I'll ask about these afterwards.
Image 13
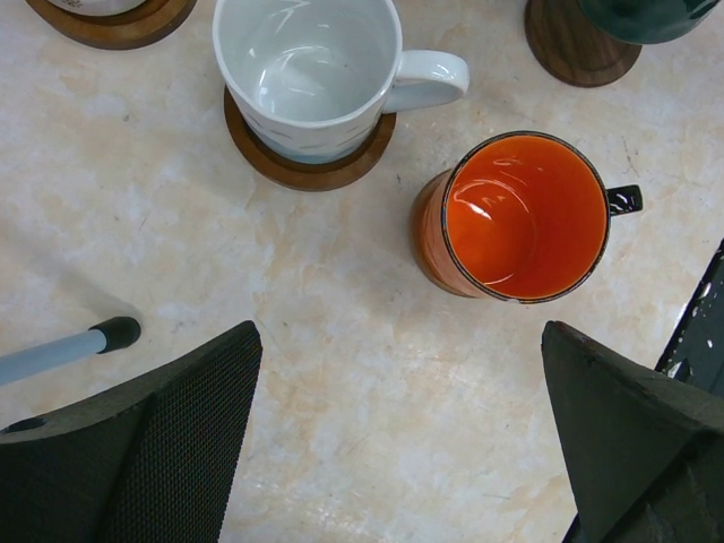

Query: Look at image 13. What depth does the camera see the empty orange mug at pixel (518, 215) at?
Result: 32.2 centimetres, roughly.
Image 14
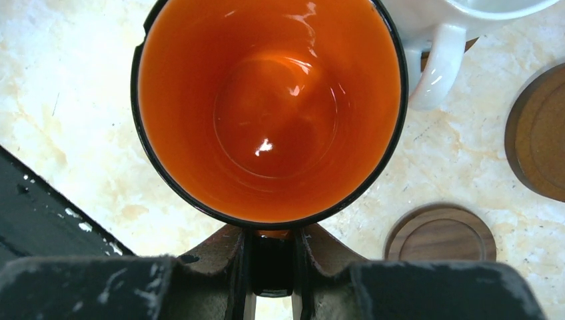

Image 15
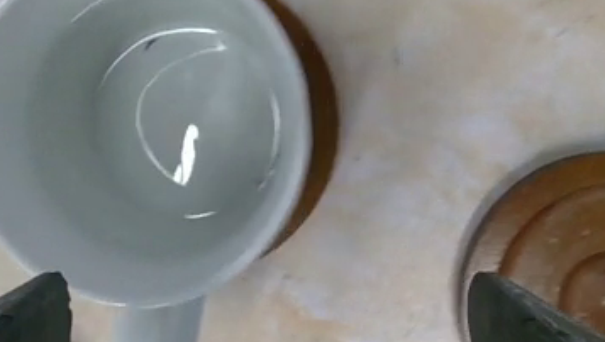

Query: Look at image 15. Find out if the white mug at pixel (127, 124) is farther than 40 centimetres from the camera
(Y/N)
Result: N
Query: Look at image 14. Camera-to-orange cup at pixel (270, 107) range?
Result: 16.2 centimetres, roughly.
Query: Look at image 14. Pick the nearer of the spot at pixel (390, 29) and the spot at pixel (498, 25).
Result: It's the spot at pixel (390, 29).
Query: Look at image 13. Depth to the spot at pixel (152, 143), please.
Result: Estimated at 31.9 centimetres.
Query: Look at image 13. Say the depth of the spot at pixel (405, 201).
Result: About 32.9 centimetres.
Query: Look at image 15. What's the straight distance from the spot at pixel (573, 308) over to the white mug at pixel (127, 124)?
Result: Looks like 17.6 centimetres.
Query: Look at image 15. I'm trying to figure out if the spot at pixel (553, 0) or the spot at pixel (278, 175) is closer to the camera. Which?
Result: The spot at pixel (278, 175), I think.
